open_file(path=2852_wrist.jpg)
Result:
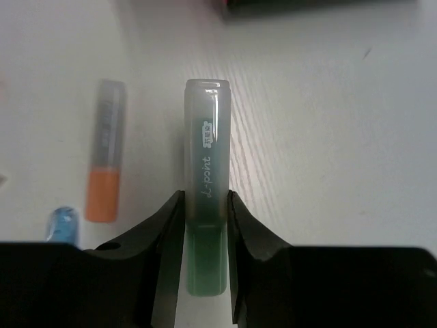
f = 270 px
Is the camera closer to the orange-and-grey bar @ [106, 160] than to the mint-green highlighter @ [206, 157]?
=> No
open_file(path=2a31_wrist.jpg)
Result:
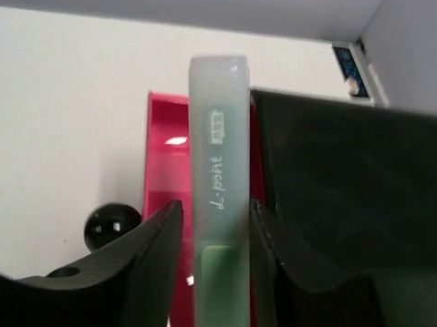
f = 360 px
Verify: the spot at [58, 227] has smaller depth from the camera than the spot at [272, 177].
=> No
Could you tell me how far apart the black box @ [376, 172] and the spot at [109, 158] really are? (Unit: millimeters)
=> 269 millimeters
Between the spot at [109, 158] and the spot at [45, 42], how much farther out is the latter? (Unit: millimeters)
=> 61 millimeters
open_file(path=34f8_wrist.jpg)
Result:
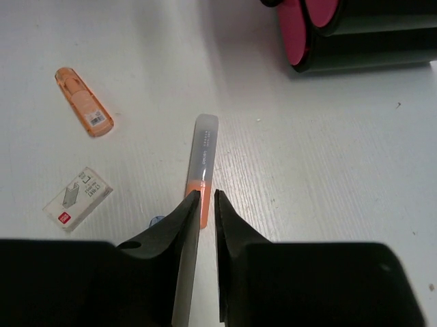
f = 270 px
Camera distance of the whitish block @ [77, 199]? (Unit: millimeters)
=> 245 millimeters
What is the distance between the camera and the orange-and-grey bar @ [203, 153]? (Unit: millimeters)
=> 283 millimeters
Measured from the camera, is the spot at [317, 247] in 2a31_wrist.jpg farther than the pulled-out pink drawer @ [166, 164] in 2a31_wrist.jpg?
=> No
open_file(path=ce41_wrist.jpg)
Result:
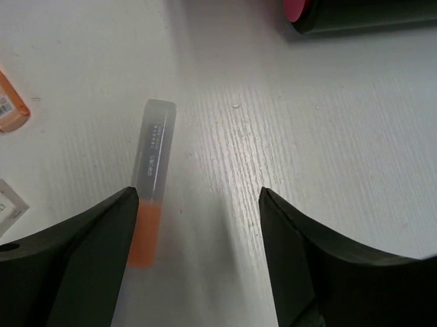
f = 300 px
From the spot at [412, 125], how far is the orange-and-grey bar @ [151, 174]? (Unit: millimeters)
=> 205 millimeters
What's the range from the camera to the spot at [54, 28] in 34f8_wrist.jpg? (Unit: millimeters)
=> 301 millimeters
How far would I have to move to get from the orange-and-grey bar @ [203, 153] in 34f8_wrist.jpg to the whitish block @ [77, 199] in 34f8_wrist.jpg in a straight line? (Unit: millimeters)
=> 129 millimeters
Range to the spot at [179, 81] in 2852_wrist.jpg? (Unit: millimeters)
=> 233 millimeters
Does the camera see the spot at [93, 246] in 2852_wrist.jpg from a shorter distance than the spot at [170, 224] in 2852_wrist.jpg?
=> No
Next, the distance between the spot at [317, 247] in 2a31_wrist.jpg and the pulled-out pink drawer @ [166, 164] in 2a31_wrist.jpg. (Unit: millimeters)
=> 102 millimeters
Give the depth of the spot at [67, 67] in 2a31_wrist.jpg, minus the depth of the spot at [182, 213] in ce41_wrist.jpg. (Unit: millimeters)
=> 206 millimeters
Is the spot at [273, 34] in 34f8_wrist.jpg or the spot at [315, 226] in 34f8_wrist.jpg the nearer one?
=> The spot at [315, 226] in 34f8_wrist.jpg
